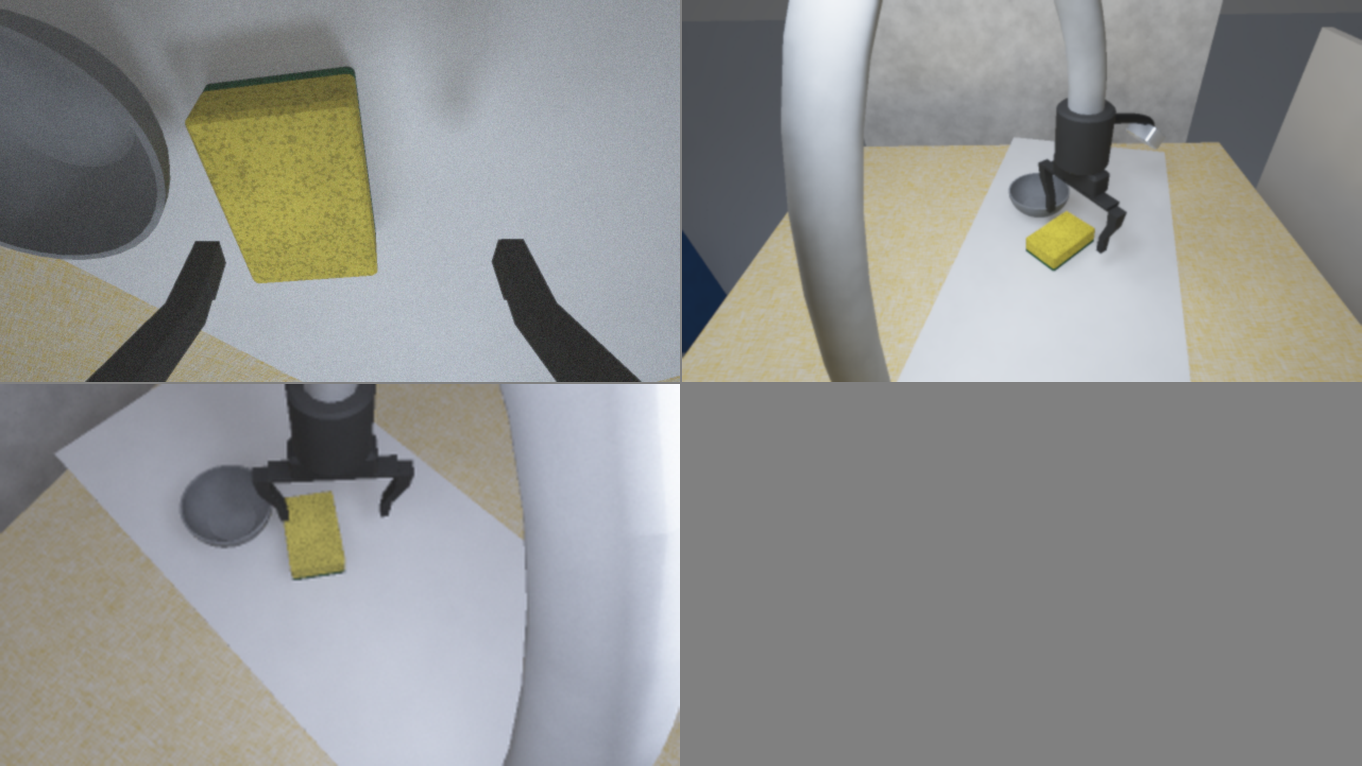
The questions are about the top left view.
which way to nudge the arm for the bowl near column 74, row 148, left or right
left
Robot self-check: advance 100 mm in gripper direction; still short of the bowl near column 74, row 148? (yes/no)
no
